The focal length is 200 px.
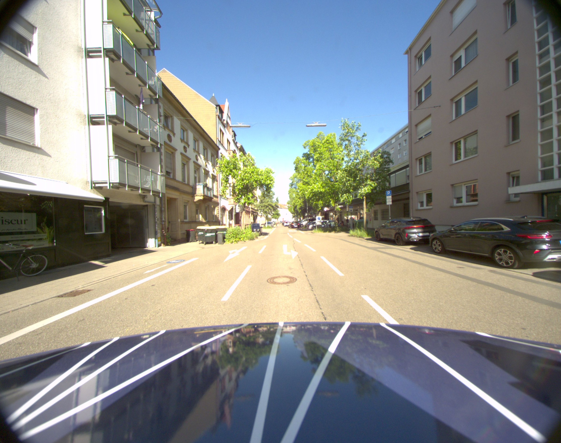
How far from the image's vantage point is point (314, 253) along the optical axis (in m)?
9.89

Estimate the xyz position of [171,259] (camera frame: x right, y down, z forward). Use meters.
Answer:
(-5.44, 1.79, 9.77)

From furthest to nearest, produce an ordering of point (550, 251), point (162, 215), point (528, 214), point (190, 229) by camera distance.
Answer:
1. point (190, 229)
2. point (162, 215)
3. point (528, 214)
4. point (550, 251)

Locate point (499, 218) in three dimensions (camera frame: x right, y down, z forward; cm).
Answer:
(1102, -28, 995)

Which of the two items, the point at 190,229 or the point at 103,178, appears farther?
the point at 190,229

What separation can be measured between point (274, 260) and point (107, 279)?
5724 mm

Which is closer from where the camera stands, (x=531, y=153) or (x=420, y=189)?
(x=531, y=153)

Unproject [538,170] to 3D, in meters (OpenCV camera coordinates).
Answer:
(11.00, -2.26, 8.43)

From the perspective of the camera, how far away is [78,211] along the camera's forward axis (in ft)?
25.9

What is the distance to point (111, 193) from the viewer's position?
9.46m

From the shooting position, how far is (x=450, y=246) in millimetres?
7834

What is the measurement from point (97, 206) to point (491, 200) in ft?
63.2

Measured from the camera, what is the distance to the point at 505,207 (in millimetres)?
9669

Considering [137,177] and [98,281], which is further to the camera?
[137,177]

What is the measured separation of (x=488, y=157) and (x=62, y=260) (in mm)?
19885

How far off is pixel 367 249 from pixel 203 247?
10674 mm

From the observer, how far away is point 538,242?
17.3 feet

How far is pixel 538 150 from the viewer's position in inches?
332

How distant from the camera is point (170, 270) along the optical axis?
24.7ft

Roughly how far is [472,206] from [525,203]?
8.60 feet

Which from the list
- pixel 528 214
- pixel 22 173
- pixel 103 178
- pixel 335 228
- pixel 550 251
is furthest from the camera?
pixel 335 228

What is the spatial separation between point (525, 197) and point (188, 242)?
782 inches

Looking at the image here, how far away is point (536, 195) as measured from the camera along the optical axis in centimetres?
821
